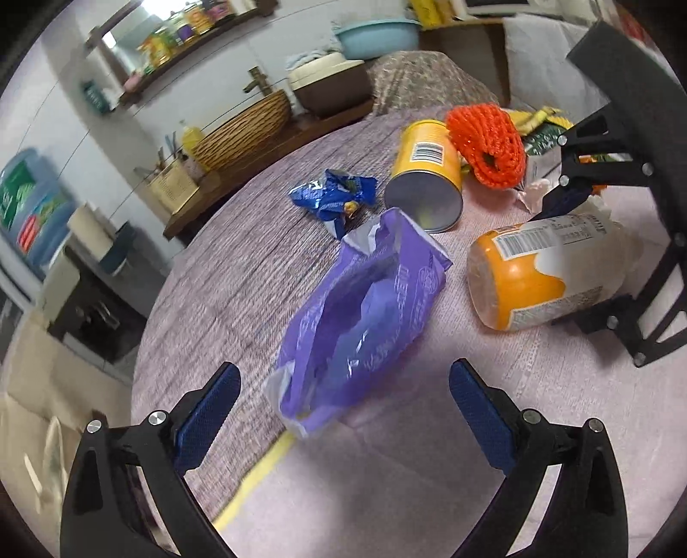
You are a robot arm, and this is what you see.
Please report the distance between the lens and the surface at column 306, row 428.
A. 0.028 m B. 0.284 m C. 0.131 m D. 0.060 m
C.
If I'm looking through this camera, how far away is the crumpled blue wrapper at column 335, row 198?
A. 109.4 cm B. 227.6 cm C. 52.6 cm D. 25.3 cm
D.
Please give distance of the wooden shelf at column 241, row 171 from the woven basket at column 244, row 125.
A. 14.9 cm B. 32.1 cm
A.
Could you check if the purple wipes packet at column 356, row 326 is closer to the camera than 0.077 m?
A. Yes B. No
B.
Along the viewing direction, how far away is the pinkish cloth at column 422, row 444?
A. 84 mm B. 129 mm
B.
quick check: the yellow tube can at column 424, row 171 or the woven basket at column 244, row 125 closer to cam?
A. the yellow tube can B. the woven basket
A.
